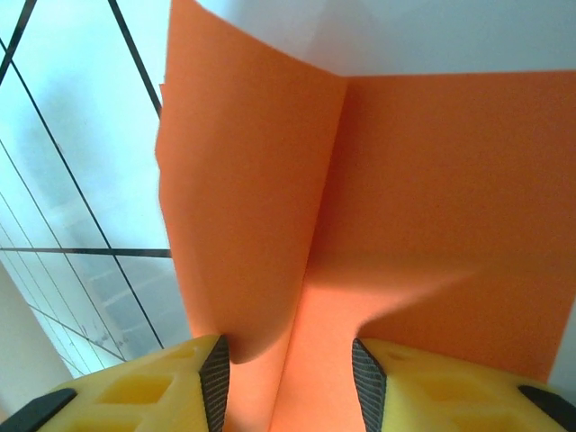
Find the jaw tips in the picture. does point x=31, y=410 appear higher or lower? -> Point x=31, y=410 is lower in the picture.
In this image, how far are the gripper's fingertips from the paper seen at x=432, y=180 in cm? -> It measures 5.7 centimeters.
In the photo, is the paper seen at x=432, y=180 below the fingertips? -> No.
